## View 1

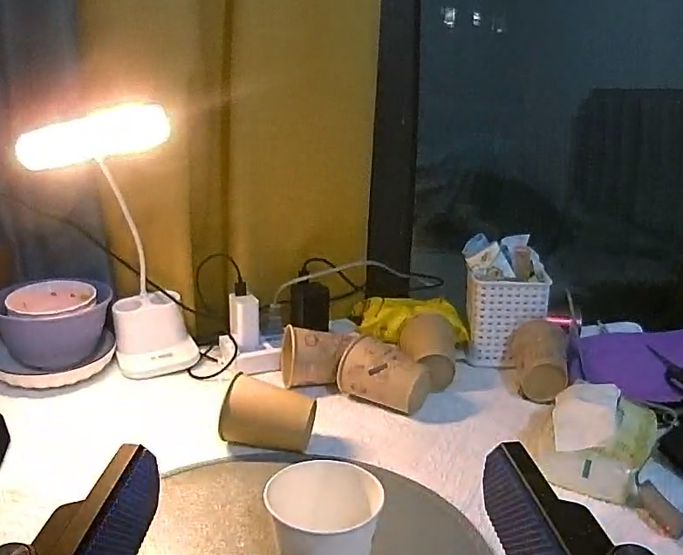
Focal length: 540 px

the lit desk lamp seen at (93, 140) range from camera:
46.4 cm.
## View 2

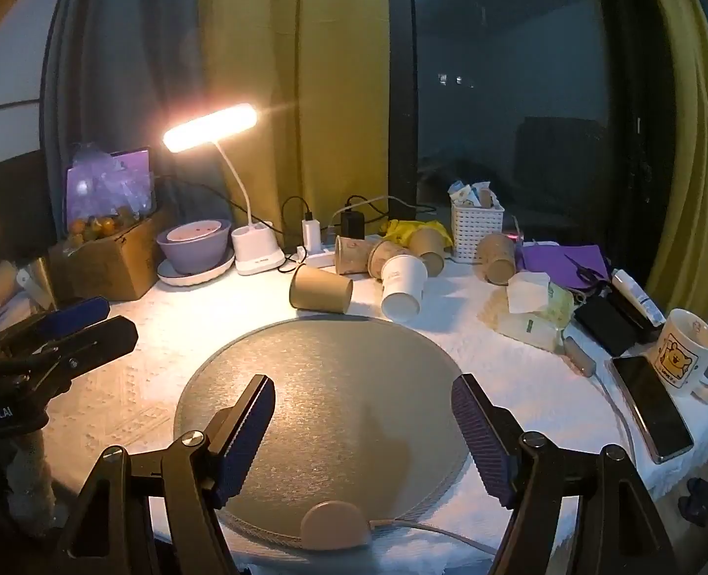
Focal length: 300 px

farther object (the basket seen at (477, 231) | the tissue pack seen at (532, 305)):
The basket.
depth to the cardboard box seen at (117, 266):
42.3 cm.
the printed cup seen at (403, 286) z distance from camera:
38.7 cm.
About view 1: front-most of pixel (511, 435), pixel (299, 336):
Pixel (511, 435).
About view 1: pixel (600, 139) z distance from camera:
80.2 cm.
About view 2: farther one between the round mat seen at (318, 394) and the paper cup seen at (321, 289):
The paper cup.
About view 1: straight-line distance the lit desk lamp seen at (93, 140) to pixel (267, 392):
28.9 cm.
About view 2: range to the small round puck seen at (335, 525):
16.2 cm.
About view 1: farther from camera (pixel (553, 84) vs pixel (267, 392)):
Pixel (553, 84).
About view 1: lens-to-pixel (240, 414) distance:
44.7 cm.
